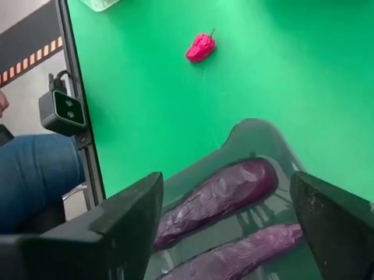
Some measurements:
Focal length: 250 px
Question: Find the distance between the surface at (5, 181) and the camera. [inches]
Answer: 25.4 inches

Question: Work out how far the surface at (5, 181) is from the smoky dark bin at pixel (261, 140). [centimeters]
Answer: 66.8 centimeters

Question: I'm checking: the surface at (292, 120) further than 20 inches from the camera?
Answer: no

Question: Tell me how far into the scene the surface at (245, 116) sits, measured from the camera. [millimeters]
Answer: 282 millimeters

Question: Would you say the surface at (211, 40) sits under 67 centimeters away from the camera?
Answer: yes

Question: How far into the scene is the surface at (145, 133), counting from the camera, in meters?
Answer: 0.335 meters

